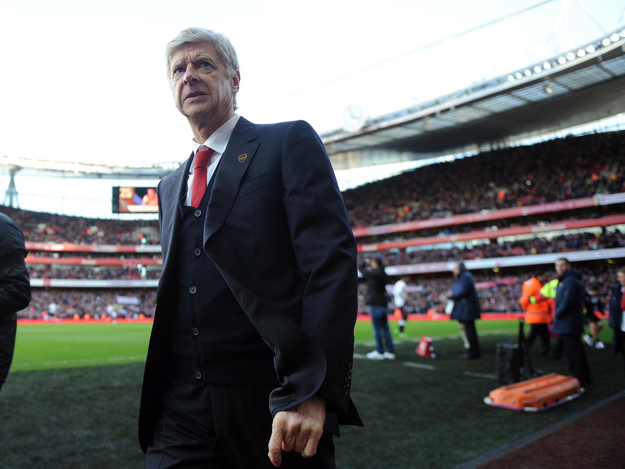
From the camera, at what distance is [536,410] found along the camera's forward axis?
17.1ft

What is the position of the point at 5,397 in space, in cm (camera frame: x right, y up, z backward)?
(-408, -217, -604)

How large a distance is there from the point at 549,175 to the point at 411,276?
45.6ft

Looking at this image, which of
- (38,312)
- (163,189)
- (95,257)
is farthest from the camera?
(95,257)

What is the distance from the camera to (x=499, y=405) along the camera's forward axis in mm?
5496

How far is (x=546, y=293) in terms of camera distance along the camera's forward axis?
1060cm

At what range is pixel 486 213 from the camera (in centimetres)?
3512

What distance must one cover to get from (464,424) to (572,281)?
326 centimetres

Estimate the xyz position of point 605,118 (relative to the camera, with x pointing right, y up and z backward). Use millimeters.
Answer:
(21039, 8352, -32656)

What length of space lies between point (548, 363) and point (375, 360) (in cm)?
327

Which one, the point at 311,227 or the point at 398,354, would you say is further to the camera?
the point at 398,354

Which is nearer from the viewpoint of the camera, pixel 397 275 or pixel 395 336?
pixel 395 336

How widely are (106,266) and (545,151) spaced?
143 feet

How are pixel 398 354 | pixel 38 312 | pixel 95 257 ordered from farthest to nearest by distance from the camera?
pixel 95 257 → pixel 38 312 → pixel 398 354

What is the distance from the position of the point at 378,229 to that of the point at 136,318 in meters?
22.9

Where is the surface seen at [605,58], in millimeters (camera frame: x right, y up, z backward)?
(14567, 8761, -22609)

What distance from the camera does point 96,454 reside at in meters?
3.93

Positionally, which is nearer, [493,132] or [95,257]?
[493,132]

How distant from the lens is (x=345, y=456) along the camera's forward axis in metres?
3.93

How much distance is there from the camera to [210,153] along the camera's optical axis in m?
1.73

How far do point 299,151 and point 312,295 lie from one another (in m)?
0.50

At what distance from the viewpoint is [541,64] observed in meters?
24.1

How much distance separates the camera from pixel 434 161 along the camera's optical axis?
41625mm
